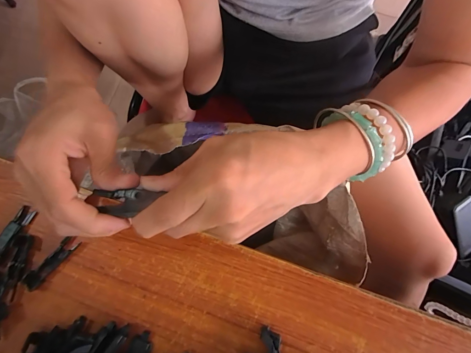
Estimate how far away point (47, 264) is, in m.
0.230
